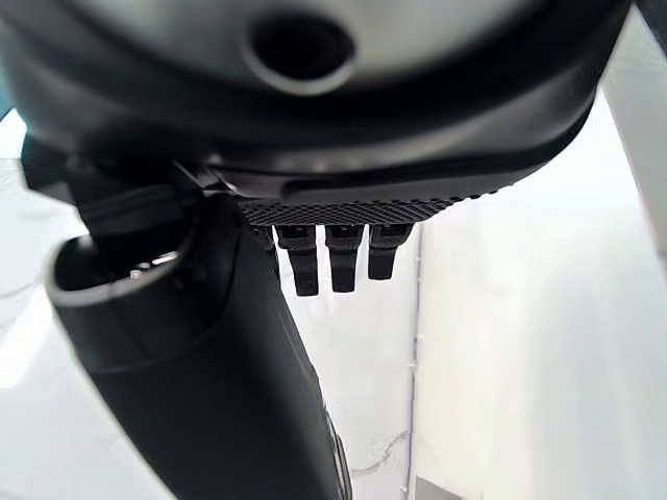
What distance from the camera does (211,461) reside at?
0.061 m

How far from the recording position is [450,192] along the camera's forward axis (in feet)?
0.226

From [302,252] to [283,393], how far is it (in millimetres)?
101

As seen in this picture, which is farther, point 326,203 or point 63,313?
point 326,203

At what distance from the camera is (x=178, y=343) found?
51 mm

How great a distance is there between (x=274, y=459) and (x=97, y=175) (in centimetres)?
6.3

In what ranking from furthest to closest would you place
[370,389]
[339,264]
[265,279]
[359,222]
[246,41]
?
[370,389] → [339,264] → [359,222] → [265,279] → [246,41]

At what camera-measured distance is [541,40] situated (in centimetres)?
4.5

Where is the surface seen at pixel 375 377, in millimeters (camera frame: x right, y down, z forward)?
(73, 195, 524)

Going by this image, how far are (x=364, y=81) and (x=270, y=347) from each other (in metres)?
0.051

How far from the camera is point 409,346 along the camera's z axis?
1.777 feet

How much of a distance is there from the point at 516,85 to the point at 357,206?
1.64 inches

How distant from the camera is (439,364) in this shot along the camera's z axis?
1.656 feet

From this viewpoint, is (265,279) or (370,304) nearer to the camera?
(265,279)

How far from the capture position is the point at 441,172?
61 mm

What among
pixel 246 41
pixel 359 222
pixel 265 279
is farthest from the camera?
pixel 359 222

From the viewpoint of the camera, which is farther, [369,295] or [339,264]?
[369,295]

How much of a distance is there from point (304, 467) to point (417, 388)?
0.478 m

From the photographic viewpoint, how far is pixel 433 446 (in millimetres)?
467

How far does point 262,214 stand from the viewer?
0.287 feet

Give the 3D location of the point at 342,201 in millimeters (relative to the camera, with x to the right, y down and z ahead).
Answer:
(2, -13, 69)

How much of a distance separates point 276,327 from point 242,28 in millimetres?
51

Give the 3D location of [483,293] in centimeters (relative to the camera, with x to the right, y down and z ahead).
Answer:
(21.2, 4.5, 44.1)
